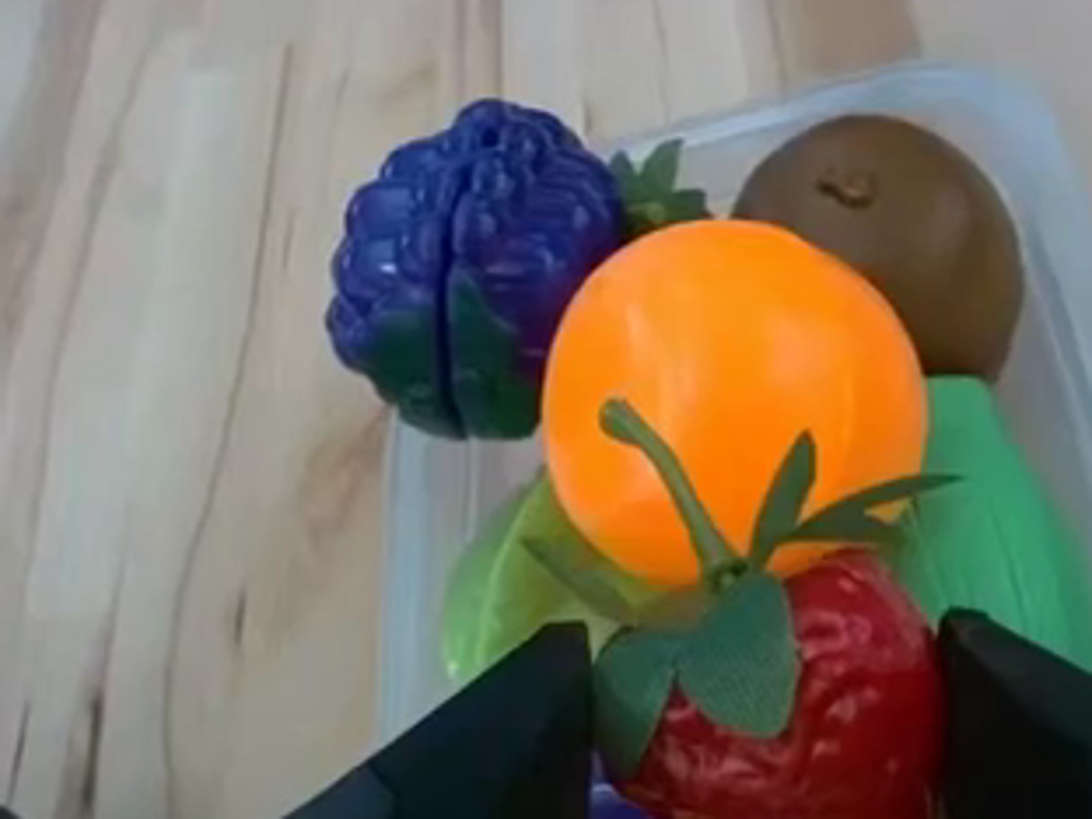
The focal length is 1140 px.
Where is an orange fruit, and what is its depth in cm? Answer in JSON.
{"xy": [729, 330], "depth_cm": 14.2}
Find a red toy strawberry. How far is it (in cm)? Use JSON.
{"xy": [768, 687], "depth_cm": 9.2}
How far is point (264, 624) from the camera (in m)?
0.259
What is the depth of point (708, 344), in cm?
14.1
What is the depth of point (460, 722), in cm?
8.2
